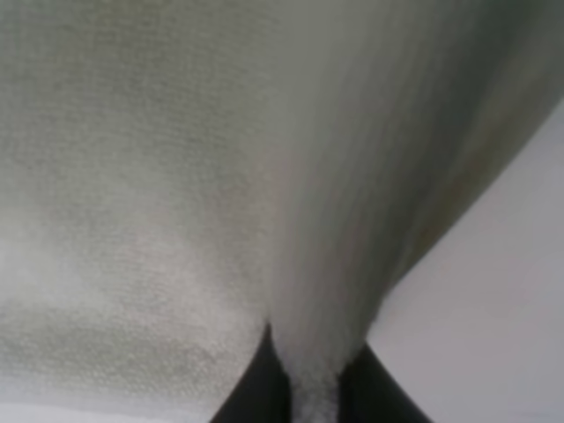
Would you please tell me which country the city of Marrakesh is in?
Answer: Marrakesh is in Morocco.
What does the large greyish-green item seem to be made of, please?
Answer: It seems to be made of a soft woven fabric.
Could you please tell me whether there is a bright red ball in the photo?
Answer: No, there isn't.
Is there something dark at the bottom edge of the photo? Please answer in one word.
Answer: Yes
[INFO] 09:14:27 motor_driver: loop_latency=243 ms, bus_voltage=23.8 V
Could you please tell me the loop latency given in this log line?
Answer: 243 ms
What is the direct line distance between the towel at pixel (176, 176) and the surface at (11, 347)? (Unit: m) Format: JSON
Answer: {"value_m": 0.05}
